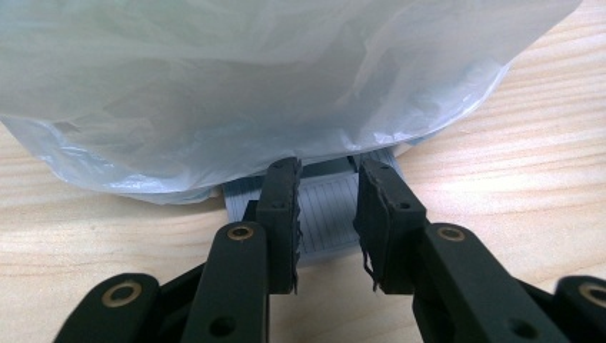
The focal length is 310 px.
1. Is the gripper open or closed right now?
Partly open
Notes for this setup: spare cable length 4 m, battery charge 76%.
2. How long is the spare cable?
The spare cable is 4 m long.
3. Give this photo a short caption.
Gripper facing a plastic bag on a table
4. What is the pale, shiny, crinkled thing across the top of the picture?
A plastic bag
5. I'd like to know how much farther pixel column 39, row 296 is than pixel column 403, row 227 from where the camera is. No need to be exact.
0.03 meters
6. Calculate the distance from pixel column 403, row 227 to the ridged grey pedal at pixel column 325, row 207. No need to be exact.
0.03 meters
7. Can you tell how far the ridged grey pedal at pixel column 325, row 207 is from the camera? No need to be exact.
0.10 meters
